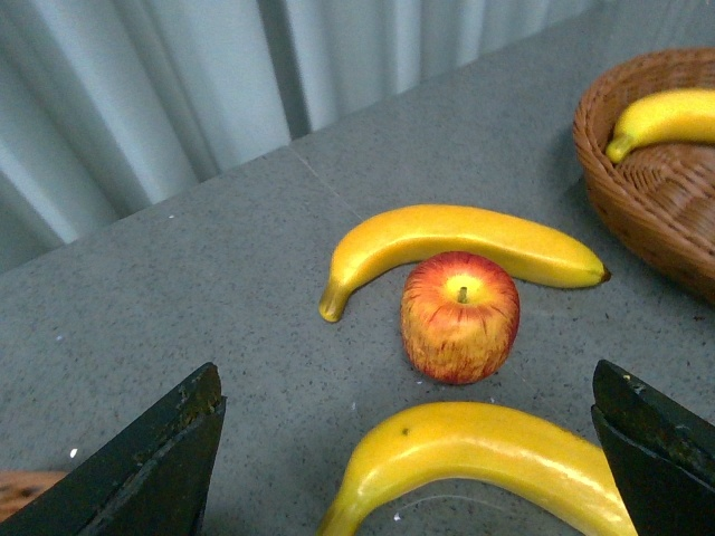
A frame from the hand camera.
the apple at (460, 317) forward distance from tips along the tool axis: 10.9 cm
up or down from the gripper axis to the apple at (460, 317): down
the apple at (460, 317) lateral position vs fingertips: 4.4 cm right
